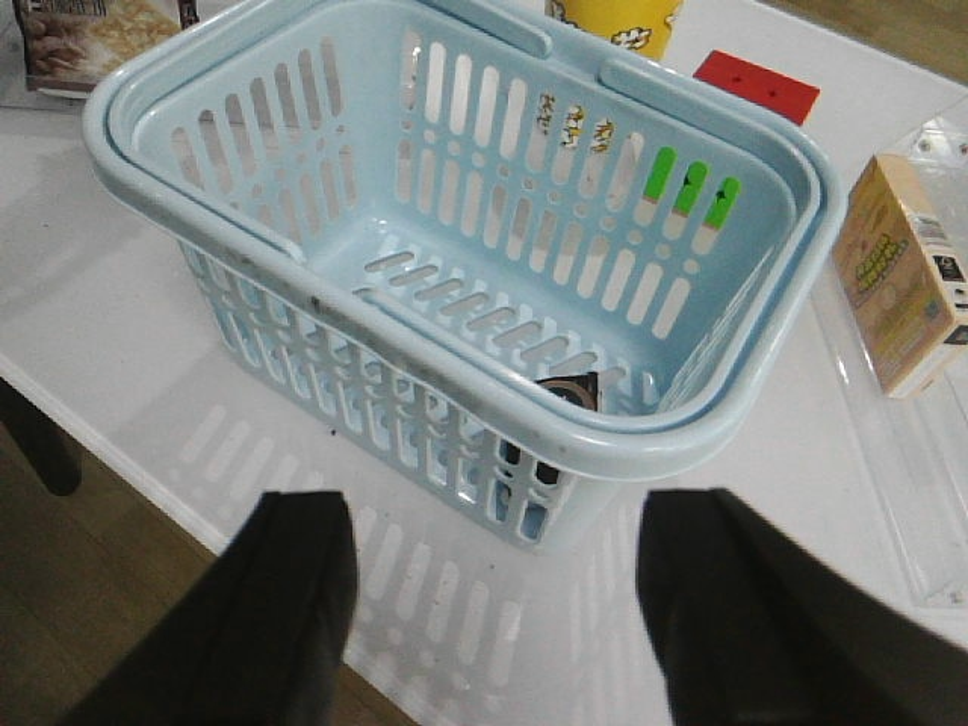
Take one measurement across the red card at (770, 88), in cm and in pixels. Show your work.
Physical size: about 8.5 cm
Opposite edges: (707, 59), (811, 107)
Size in the image = sqrt((811 - 707)^2 + (107 - 59)^2) = 115 px
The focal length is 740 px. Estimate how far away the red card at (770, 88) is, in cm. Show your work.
Distance from the camera = focal length * physical size / size in the image = 740 * 8.5 / 115 = 54.7 cm
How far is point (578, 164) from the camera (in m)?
0.433
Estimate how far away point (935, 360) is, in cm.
46.9
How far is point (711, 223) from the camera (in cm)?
42.5
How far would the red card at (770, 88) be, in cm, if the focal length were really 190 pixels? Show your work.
Distance from the camera = focal length * physical size / size in the image = 190 * 8.5 / 115 = 14.0 cm
